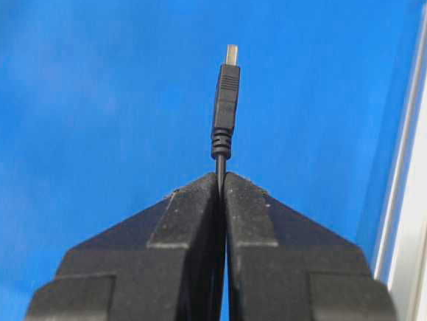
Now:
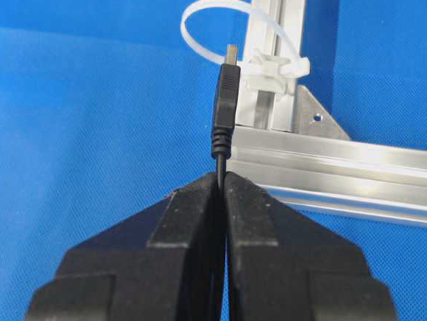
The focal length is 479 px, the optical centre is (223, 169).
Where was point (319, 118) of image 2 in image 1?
out of view
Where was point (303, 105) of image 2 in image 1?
out of view
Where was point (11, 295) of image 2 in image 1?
out of view
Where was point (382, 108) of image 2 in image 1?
out of view
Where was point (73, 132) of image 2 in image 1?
out of view
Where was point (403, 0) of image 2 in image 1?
out of view
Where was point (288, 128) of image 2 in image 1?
out of view
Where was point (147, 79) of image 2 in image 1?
out of view
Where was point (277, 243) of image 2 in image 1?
on the gripper
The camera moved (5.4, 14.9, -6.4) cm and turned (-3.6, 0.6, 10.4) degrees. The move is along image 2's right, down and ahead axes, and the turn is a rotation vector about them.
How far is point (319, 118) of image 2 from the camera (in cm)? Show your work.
Match in image 1: out of view, so can't triangulate
Depth by eye ≈ 24.5 cm
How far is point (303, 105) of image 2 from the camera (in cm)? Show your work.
Match in image 1: out of view, so can't triangulate
Depth by eye ≈ 24.4 cm
